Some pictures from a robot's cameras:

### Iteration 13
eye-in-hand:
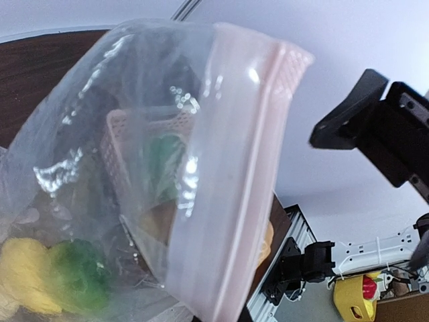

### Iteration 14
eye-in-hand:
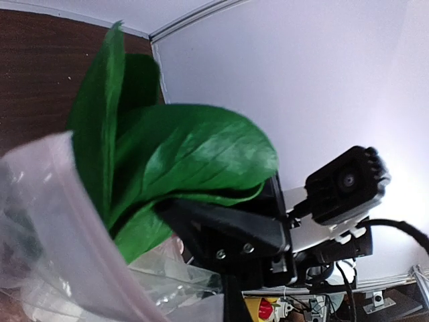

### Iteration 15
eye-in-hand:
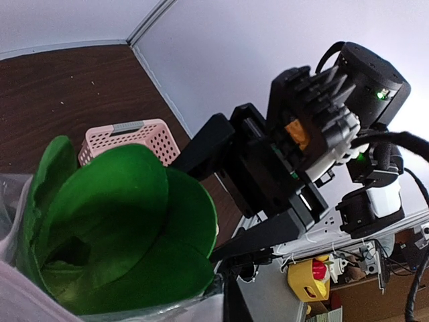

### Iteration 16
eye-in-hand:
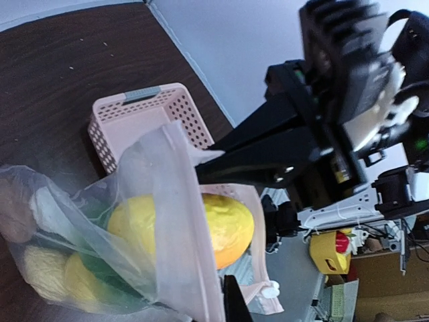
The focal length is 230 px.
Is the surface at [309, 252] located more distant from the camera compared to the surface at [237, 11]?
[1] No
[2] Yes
2
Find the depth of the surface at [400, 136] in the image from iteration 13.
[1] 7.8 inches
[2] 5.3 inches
2
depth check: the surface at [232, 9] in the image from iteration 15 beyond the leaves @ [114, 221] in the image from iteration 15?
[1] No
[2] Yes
2
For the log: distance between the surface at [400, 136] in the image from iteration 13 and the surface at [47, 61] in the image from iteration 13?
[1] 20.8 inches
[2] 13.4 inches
1
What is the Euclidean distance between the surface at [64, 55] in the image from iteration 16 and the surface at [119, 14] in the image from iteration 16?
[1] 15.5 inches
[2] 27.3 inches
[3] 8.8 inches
3
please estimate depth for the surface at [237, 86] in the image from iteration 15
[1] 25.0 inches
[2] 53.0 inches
1
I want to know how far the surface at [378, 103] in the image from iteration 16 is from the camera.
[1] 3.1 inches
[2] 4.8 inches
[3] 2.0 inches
1
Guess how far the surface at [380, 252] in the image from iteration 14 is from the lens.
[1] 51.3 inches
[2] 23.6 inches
2
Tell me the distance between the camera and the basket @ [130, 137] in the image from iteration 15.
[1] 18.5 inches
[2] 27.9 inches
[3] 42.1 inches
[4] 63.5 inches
1
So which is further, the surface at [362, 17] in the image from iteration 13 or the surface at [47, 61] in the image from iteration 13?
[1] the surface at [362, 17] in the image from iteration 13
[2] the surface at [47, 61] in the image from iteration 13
1
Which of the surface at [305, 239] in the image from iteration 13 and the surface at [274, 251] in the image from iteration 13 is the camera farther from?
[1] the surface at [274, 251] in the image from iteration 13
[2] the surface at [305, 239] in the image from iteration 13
2
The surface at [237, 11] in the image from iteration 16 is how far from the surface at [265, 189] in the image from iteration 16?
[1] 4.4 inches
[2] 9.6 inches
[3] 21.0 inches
3
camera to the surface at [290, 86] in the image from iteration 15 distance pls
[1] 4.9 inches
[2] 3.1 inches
2
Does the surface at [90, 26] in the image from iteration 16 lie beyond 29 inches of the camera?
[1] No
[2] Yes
1
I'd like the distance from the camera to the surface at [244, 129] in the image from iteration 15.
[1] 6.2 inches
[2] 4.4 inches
1
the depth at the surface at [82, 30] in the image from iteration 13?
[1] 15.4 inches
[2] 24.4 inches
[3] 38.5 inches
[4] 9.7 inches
1
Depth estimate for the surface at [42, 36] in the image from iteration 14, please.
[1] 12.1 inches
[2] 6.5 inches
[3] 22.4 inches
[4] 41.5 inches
1
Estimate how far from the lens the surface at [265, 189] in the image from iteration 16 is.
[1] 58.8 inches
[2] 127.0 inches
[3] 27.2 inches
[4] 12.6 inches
3
